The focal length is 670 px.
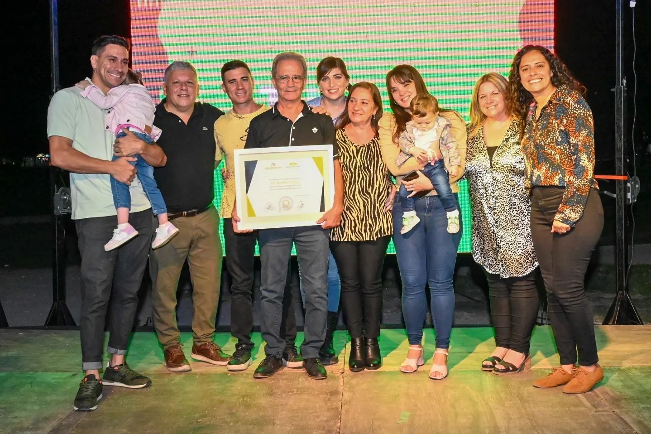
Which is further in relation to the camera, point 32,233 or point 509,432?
point 32,233

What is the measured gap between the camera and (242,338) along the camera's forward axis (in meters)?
4.20

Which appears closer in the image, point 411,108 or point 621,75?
point 411,108

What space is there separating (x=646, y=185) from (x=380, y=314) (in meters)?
18.3

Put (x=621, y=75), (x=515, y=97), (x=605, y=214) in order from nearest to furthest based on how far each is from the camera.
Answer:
(x=515, y=97) → (x=621, y=75) → (x=605, y=214)

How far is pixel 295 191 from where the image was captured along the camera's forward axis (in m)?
3.86

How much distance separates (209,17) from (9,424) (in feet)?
10.9

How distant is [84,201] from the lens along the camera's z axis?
362 centimetres

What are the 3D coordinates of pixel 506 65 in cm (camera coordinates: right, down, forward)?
(140, -117, 515)

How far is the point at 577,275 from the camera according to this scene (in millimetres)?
3537

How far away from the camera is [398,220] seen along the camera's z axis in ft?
12.9

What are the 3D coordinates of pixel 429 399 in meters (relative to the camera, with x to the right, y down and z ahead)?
(0.55, 0.97, 3.54)

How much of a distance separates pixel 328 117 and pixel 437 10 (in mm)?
1832

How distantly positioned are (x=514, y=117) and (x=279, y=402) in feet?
6.88

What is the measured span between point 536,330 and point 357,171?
1.96m

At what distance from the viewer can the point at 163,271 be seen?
4141 mm

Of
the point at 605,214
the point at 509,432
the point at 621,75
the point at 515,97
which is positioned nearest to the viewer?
the point at 509,432

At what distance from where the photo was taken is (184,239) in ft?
13.6

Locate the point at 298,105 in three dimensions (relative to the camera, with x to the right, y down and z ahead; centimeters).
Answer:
(-16, -65, 390)

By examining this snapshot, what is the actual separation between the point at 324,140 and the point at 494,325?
156 centimetres

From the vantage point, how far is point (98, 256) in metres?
3.60

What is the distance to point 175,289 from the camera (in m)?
4.23

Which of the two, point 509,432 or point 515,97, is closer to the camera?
point 509,432
